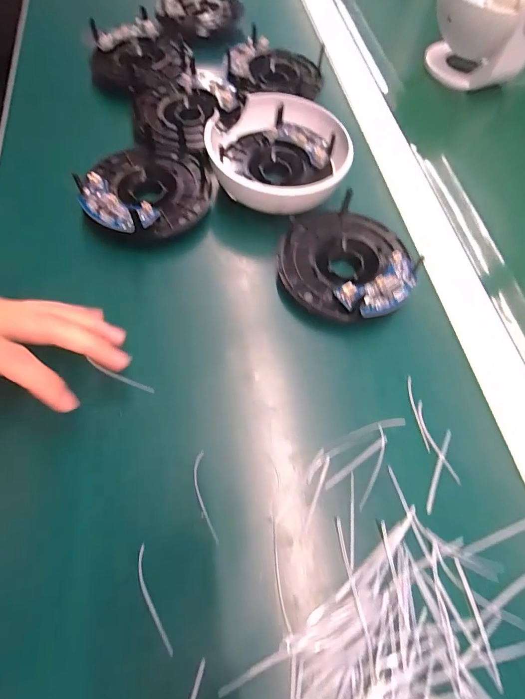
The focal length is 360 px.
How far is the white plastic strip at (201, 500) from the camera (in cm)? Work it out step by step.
Edges: (200, 451), (216, 545)
True span ≈ 5.5 cm
Span in the image = sqrt((216 - 200)^2 + (545 - 451)^2) = 95 px
Depth = focal length * true span / span in the image = 360 * 5.5 / 95 = 20.8 cm
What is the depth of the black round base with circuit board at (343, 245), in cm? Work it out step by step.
Edges: (294, 218), (393, 312)
True span ≈ 10.2 cm
Span in the image = sqrt((393 - 294)^2 + (312 - 218)^2) = 137 px
Depth = focal length * true span / span in the image = 360 * 10.2 / 137 = 26.8 cm
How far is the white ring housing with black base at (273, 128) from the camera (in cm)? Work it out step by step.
Edges: (204, 146), (353, 146)
True span ≈ 12.3 cm
Span in the image = 353 - 204 = 149 px
Depth = focal length * true span / span in the image = 360 * 12.3 / 149 = 29.7 cm
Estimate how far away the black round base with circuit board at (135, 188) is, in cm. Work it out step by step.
Edges: (78, 194), (214, 194)
True span ≈ 10.9 cm
Span in the image = 214 - 78 = 136 px
Depth = focal length * true span / span in the image = 360 * 10.9 / 136 = 28.9 cm
